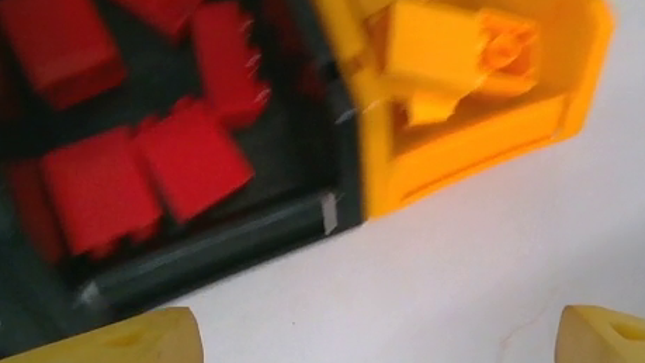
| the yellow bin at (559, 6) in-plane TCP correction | 8.4 cm to the right, 1.4 cm up |
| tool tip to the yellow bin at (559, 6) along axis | 18.0 cm |
